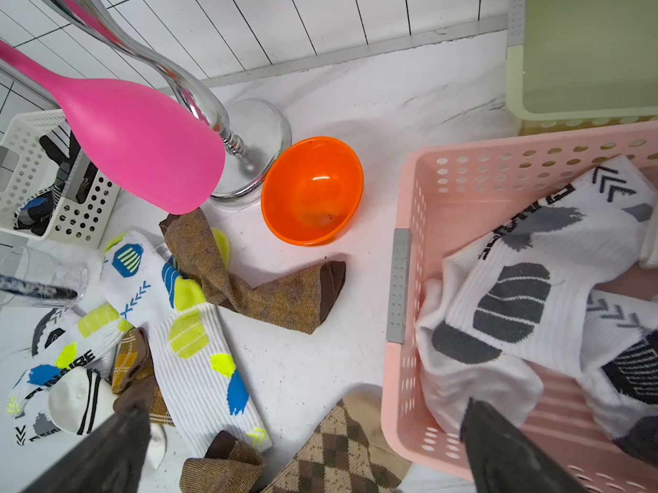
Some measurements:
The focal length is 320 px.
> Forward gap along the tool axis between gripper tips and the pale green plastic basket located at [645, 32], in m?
Approx. 0.278 m
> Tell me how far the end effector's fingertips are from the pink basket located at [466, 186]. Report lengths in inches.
Approx. 10.2 in
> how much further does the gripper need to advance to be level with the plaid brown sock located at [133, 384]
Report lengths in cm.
Approx. 19.4 cm
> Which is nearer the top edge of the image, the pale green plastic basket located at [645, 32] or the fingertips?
The pale green plastic basket located at [645, 32]
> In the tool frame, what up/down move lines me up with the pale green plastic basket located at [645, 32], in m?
0.113 m up
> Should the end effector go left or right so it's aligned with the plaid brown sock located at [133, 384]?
Left
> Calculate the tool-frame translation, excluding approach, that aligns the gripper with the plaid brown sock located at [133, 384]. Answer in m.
0.196 m left, then 0.216 m down
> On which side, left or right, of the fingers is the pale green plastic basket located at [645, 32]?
Right
